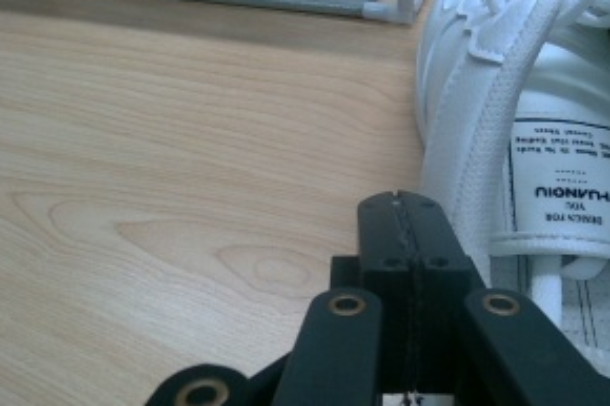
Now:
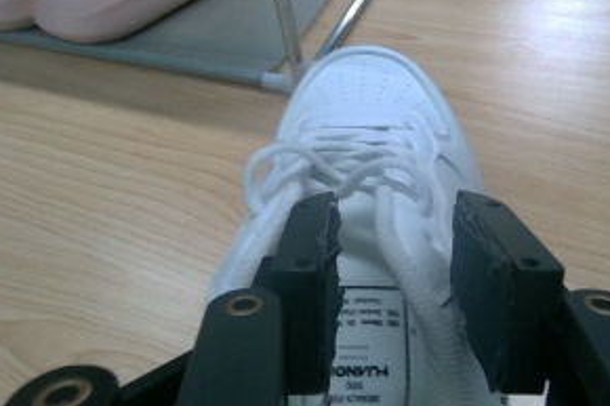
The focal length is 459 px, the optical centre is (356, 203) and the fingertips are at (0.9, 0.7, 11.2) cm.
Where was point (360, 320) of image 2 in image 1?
[574, 149]
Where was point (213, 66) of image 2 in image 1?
out of view
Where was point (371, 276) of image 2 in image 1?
[578, 112]
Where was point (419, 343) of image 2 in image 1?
out of view
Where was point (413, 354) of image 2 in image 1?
out of view
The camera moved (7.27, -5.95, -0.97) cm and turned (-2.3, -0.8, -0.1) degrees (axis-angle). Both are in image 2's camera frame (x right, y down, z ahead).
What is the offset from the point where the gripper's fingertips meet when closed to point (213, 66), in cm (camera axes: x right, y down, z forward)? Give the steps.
Same point in image 1: out of view, so can't triangulate
Estimated depth ≈ 33.2 cm
Right of the camera = (x - centre x) · depth / focal length = (213 - 356) · 33.2 / 459 = -10.3 cm
Down from the camera = (y - centre y) · depth / focal length = (66 - 203) · 33.2 / 459 = -9.9 cm
Offset = (right, down, depth) - fingertips = (-10.3, -9.9, 33.2) - (0.9, 0.7, 11.2) = (-11.2, -10.6, 22.0) cm
If I closed now, would that point be between the fingertips? no
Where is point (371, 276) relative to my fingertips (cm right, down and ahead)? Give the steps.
Same point in image 1: (578, 112)
Lens distortion: small
Corrected for the turn = (578, 112) rotated by (2.3, 0.8, 0.1) degrees = (588, 92)
Parallax in x = 588 - 371 = 217 px
Pixels from centre = 588 - 356 = 232 px
Depth = (focal length · move right - pixels from centre · move ahead) / parallax = (459 · 7.27 - 232 · (-0.97)) / 217 = (3336.93 - (-225.04)) / 217 = 3561.97 / 217 = 16.4 cm
Right of the camera = (x - centre x) · depth / focal length = (371 - 356) · 16.4 / 459 = 0.5 cm
Down from the camera = (y - centre y) · depth / focal length = (276 - 203) · 16.4 / 459 = 2.6 cm
Offset = (right, down, depth) - fingertips = (0.5, 2.6, 16.4) - (0.9, 0.7, 11.2) = (-0.4, 1.9, 5.2) cm
If I closed now, would that point be between the fingertips? no
